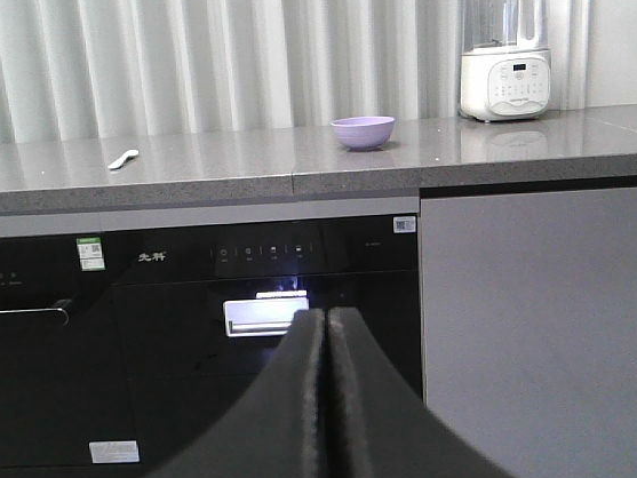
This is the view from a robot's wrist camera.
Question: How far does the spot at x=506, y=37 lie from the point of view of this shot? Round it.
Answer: 137 centimetres

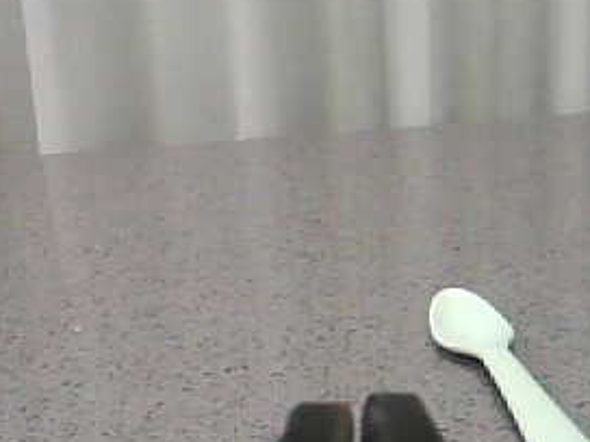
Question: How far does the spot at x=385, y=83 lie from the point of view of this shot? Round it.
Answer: 80 centimetres

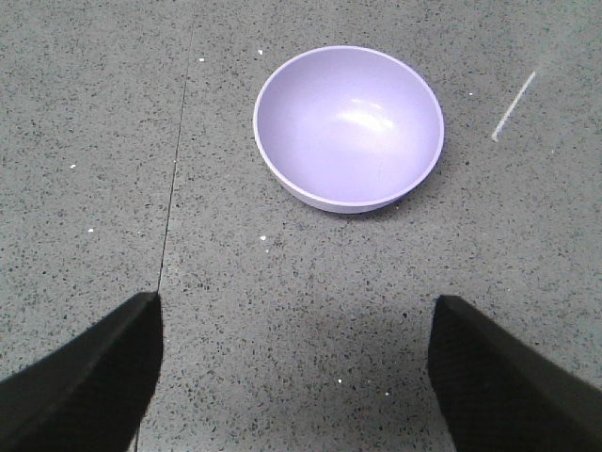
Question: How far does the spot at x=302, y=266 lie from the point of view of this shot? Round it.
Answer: 34 centimetres

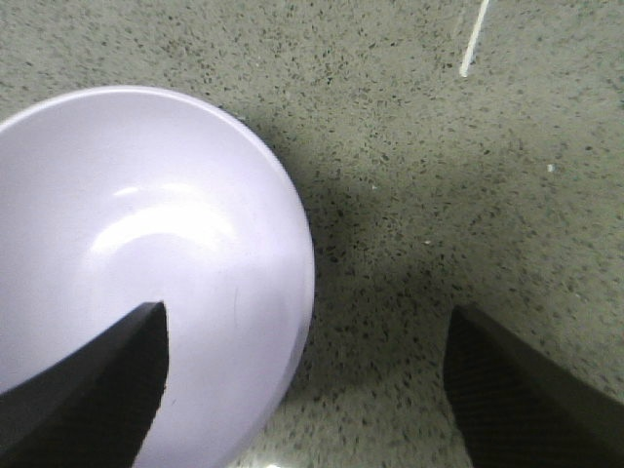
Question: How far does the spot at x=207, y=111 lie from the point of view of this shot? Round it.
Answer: 17 centimetres

